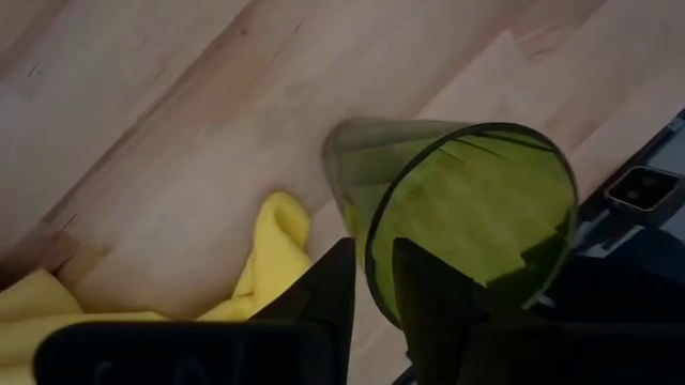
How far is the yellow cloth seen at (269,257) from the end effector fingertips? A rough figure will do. 16 centimetres, roughly.
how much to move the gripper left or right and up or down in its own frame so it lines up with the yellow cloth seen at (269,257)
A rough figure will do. You'd move 7 centimetres to the left and 7 centimetres down.
